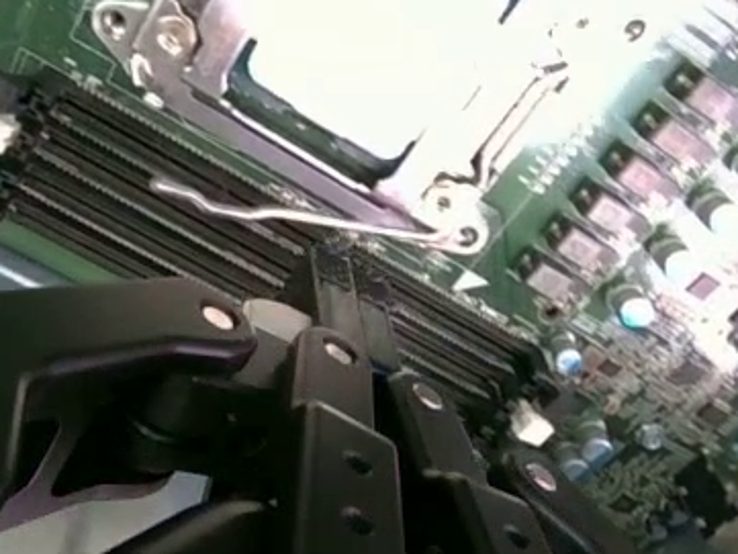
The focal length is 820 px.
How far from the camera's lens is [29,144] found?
0.560ft

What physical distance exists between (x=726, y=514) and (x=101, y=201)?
0.591 feet

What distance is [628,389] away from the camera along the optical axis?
0.23m

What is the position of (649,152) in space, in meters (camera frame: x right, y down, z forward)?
(0.062, -0.028, 0.194)

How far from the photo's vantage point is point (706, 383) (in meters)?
0.23

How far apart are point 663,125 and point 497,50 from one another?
0.04m

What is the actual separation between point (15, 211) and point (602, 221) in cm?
13.7

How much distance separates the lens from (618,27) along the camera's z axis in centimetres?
18.0

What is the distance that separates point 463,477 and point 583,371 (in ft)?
0.42

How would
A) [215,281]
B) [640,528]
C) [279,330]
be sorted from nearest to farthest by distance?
[279,330]
[215,281]
[640,528]

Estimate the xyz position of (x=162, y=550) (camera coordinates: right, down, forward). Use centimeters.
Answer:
(-2.0, 2.6, 7.4)

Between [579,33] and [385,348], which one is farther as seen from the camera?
[579,33]

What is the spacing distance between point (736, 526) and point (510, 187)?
0.360 feet

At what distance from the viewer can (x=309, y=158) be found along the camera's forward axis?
0.19 metres

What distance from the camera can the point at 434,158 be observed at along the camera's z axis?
185 mm

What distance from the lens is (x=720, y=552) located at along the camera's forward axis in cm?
22.6

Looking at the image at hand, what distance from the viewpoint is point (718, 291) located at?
21.4cm

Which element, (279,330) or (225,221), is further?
(225,221)

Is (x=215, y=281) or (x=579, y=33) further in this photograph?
(x=215, y=281)

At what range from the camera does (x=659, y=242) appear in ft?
0.67

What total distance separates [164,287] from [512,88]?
0.325ft

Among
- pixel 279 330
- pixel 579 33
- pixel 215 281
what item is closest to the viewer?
pixel 279 330

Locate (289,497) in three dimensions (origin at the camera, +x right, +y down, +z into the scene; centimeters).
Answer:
(-0.8, 2.3, 8.2)
